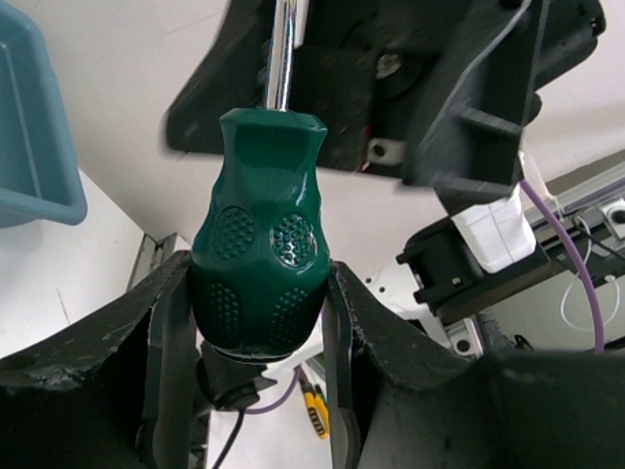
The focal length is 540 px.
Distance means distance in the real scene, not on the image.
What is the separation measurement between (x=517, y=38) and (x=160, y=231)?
0.758 meters

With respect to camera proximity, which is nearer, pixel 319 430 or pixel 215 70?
pixel 215 70

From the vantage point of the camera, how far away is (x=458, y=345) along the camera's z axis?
0.584m

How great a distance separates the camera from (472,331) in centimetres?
57.8

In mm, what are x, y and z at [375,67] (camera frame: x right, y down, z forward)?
(25, -67, 216)

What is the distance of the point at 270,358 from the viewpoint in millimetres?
130

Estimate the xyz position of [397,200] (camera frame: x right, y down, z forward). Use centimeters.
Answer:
(13.3, -5.5, 85.8)

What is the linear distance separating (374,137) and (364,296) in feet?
0.422

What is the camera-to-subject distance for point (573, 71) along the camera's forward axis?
695 millimetres

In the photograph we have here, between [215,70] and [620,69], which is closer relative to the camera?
[215,70]

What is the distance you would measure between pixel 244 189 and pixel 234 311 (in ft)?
0.089

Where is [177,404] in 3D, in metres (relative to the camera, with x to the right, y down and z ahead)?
(-0.028, 0.035, 0.110)

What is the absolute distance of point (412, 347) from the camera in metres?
0.083

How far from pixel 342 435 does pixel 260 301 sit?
0.131 ft

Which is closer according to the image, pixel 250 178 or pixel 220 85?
pixel 250 178

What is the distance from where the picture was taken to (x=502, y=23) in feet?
0.542

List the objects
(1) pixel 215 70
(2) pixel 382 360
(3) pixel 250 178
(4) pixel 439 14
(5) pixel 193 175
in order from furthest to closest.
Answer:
(5) pixel 193 175
(4) pixel 439 14
(1) pixel 215 70
(3) pixel 250 178
(2) pixel 382 360

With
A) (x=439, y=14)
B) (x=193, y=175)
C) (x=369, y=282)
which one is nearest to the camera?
(x=439, y=14)

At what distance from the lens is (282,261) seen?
0.118 metres

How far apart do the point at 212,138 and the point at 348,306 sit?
9.3 centimetres

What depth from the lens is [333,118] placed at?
0.723 feet

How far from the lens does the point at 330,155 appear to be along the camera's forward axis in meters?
0.221

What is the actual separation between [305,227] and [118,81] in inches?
27.08
